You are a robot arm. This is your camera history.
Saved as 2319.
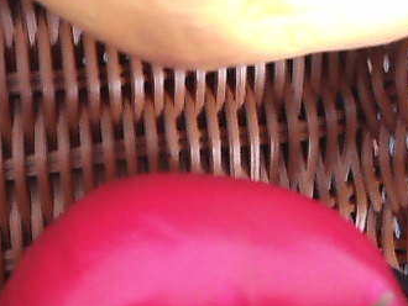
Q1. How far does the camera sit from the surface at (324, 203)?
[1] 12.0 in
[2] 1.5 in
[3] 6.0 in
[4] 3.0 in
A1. 3

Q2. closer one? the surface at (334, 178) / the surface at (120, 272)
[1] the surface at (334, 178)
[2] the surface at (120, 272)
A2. 2

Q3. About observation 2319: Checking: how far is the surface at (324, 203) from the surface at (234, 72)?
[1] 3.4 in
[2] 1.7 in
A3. 2

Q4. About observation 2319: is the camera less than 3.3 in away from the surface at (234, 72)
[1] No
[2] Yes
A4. 1

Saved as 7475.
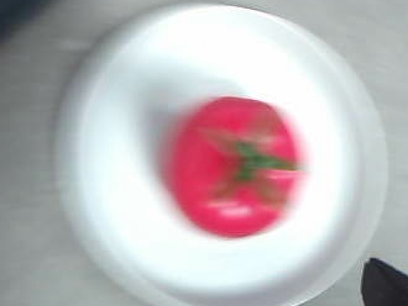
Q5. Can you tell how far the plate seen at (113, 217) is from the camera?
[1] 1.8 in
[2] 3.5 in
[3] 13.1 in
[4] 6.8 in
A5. 3

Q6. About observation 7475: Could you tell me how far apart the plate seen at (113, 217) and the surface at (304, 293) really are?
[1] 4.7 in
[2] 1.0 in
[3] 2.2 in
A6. 1

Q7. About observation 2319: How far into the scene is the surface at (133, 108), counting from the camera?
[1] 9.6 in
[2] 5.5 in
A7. 2

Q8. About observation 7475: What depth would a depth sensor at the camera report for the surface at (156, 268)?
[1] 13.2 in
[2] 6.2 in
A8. 1

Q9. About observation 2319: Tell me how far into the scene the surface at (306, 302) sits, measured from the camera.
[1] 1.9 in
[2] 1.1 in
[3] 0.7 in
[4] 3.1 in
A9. 4

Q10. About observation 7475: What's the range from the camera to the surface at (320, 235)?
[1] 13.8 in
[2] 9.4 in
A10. 1

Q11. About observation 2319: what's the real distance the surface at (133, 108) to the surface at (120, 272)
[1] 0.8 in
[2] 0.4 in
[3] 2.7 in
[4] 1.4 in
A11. 3

